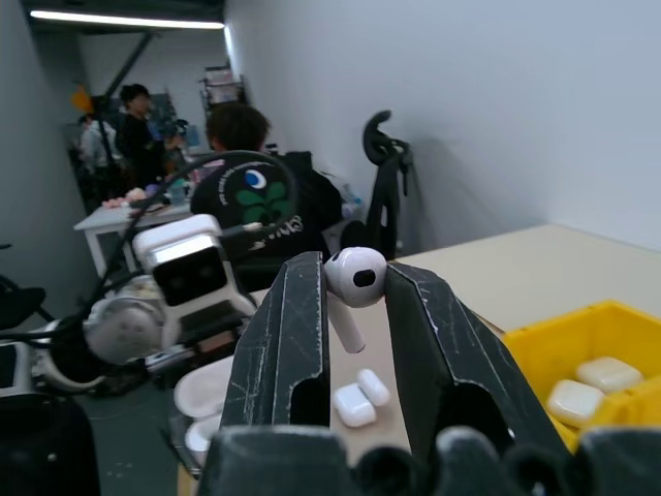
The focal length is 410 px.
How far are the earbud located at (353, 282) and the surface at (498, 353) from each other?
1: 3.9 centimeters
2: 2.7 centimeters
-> 1
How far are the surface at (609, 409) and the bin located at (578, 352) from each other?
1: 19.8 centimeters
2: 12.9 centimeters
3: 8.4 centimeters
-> 2
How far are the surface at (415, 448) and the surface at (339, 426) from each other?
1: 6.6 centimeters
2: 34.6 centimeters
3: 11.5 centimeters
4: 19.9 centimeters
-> 2
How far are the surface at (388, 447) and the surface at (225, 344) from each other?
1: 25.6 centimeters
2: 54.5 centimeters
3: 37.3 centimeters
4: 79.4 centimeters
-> 1
